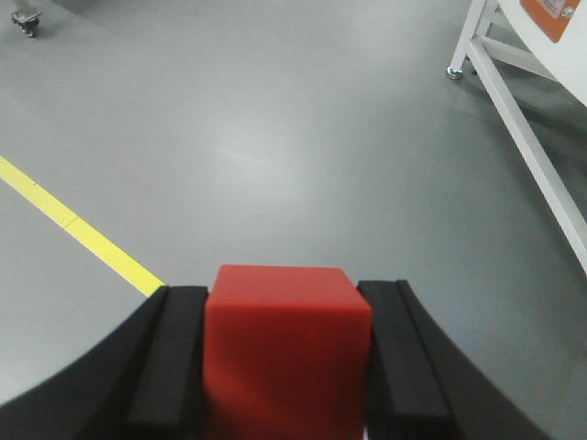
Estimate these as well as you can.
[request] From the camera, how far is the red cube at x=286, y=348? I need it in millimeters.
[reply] 100 millimeters
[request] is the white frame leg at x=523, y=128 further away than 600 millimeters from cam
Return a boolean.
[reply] True
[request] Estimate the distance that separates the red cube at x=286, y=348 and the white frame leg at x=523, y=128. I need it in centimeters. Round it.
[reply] 143 centimeters
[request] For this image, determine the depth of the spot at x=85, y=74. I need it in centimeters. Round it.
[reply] 168 centimeters
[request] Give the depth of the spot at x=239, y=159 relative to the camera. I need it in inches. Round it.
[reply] 57 inches
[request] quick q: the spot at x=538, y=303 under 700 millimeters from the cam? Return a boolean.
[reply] False
